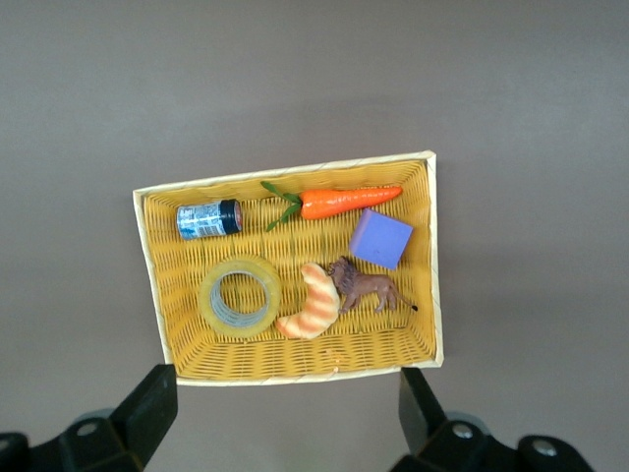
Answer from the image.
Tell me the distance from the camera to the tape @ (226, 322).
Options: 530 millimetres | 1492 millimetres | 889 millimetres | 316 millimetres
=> 530 millimetres
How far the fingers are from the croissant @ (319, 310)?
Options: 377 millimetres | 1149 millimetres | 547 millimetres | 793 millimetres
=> 377 millimetres
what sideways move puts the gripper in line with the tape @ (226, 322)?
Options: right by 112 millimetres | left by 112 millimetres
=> left by 112 millimetres
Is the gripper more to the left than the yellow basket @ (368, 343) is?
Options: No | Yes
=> Yes
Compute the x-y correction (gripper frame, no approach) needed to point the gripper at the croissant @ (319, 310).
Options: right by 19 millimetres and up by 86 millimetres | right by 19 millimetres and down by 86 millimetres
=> right by 19 millimetres and down by 86 millimetres
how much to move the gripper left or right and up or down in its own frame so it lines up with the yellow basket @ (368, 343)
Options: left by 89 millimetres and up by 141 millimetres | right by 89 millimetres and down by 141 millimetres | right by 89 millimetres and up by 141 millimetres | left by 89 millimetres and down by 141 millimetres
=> right by 89 millimetres and down by 141 millimetres
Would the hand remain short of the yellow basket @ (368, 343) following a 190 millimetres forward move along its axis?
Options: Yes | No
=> Yes
